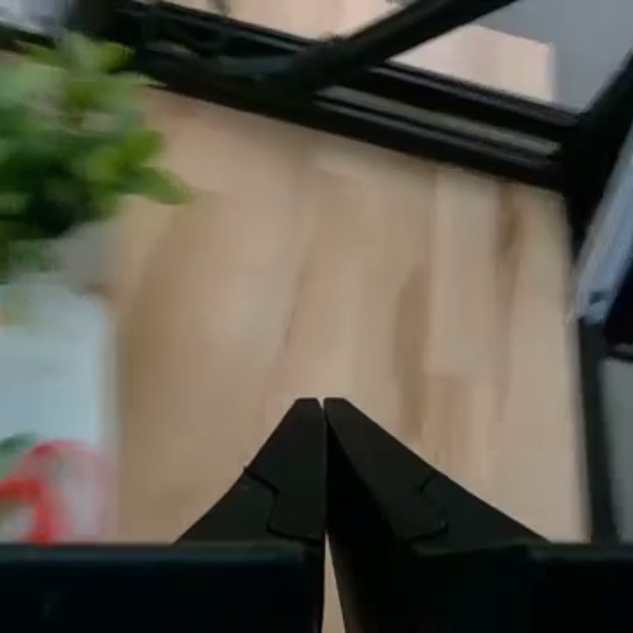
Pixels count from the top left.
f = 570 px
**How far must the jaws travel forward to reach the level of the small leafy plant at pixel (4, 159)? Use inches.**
Approx. 4.7in.

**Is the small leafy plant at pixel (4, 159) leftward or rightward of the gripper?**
Left.

